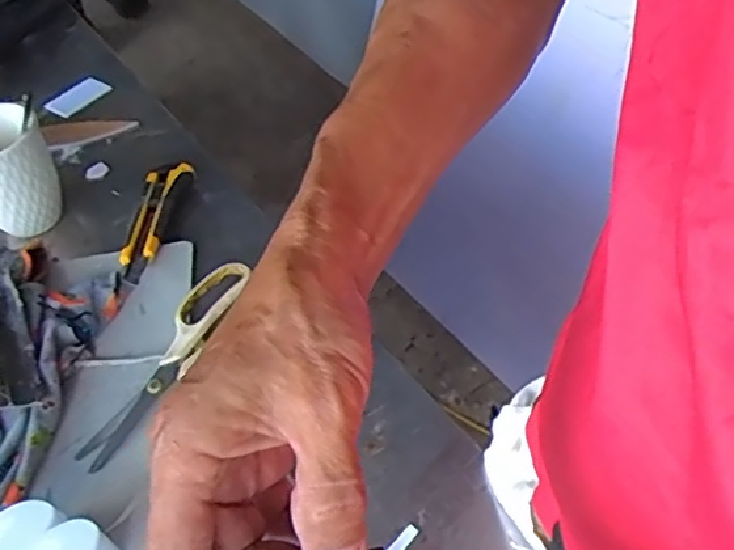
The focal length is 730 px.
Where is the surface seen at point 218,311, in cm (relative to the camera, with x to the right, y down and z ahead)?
(-11.7, 2.8, 58.1)

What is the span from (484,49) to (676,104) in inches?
5.13

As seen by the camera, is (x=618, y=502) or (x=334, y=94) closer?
(x=618, y=502)

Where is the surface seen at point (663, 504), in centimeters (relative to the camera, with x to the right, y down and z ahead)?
(10.3, 8.0, 25.3)

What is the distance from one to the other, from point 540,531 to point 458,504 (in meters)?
0.077

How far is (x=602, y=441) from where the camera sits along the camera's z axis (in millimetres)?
274

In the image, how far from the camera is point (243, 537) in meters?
0.264

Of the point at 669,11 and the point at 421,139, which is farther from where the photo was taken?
the point at 421,139

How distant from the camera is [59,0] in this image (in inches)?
38.87

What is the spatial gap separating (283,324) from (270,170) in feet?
5.693

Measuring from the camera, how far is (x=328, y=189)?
29.2cm

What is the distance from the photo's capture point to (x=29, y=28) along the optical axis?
94.6cm

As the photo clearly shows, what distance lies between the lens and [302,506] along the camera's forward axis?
243 millimetres

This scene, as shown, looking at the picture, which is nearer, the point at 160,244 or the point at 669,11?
the point at 669,11

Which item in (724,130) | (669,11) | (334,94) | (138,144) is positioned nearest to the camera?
(724,130)

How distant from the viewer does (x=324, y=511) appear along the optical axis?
0.240 meters

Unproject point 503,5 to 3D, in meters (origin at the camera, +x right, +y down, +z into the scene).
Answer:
(0.068, -0.133, 0.363)

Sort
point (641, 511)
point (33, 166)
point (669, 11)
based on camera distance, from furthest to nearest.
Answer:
point (33, 166) > point (641, 511) > point (669, 11)

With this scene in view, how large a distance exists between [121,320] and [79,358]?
0.047 meters

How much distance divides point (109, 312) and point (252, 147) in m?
1.395

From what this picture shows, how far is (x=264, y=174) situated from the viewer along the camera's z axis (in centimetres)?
193.1

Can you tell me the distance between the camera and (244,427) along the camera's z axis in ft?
0.813

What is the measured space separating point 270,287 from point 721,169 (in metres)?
0.150
